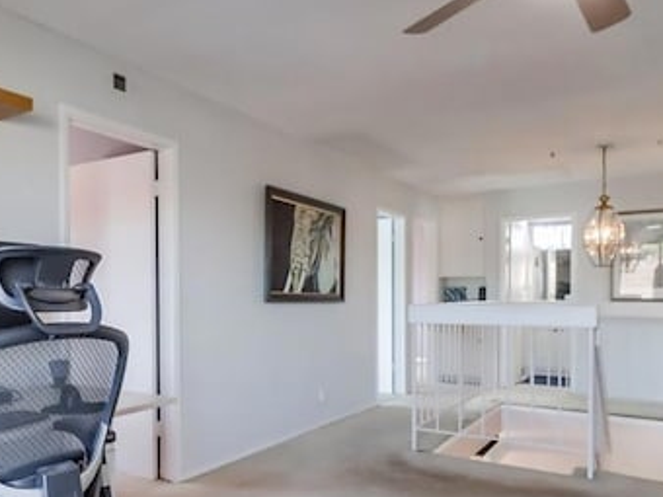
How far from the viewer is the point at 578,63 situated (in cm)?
381

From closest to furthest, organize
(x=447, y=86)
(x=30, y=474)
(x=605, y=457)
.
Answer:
(x=30, y=474) → (x=447, y=86) → (x=605, y=457)

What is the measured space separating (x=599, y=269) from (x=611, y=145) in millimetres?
2087

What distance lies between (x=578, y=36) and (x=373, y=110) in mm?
1455

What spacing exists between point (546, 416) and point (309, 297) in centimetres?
229

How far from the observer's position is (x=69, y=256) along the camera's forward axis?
5.22 feet

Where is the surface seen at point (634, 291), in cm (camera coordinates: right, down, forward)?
(336, 53, 730)

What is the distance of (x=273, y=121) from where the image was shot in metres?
4.69

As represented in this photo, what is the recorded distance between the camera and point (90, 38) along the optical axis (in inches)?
122

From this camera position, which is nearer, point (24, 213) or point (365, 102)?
point (24, 213)

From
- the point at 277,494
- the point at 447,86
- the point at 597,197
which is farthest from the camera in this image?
the point at 597,197

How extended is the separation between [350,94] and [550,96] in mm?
1350

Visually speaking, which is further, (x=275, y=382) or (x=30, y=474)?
(x=275, y=382)

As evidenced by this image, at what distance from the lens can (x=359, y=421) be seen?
5.49m

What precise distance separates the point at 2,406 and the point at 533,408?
16.1 ft

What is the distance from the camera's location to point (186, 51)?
3370mm

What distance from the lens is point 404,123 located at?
4.90 m

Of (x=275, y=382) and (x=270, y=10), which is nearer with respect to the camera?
(x=270, y=10)

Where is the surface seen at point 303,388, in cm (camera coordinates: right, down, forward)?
(-25, 120, 504)

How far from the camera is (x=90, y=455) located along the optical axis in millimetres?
1623

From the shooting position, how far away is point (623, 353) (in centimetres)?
727

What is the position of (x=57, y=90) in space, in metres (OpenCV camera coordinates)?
(-1.39, -0.79, 2.98)

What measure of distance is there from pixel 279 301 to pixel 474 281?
13.9 ft
